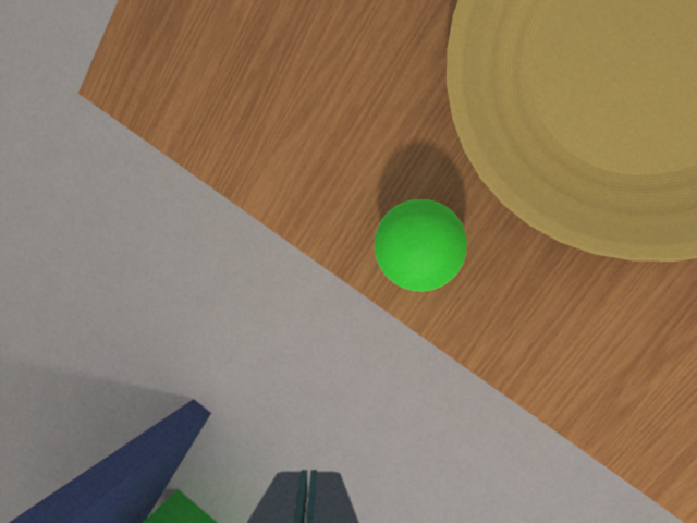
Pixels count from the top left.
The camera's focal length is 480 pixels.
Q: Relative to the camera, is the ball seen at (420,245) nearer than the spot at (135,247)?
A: Yes.
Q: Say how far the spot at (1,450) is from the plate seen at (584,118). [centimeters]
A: 199.0 centimeters.
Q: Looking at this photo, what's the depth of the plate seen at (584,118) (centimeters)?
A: 28.4 centimeters.
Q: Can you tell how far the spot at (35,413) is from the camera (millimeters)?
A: 1541 millimeters.
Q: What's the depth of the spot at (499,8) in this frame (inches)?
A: 11.0 inches.
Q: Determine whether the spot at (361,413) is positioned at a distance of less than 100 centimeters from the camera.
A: No.
